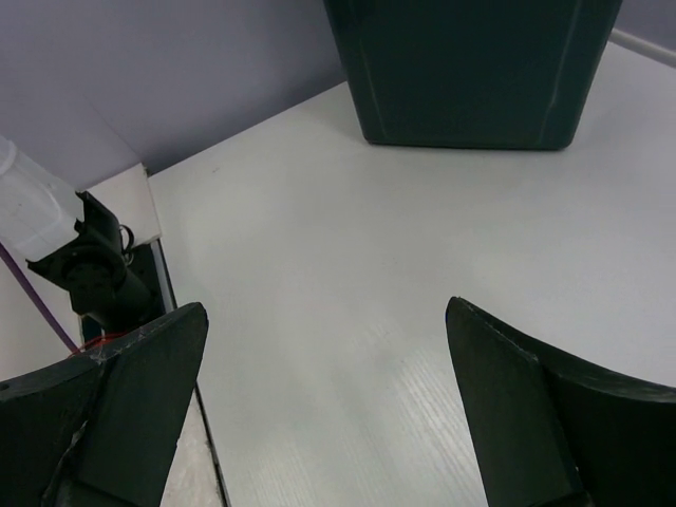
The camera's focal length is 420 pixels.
1. the depth at the bare table at <349, 263>? (Unit: centimetres) Answer in JSON.
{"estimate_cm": 46.5}
2. the depth at the point at <518, 275>? (Unit: centimetres) Answer in JSON.
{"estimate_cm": 41.0}
3. the depth at the point at <270, 90>? (Unit: centimetres) Answer in JSON.
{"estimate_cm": 67.5}
4. the depth at the point at <115, 146>? (Unit: centimetres) Answer in JSON.
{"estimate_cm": 62.3}
5. the depth at the point at <634, 269>? (Unit: centimetres) Answer in JSON.
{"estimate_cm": 38.7}
6. the depth at the point at <350, 40>? (Unit: centimetres) Answer in JSON.
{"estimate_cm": 43.4}
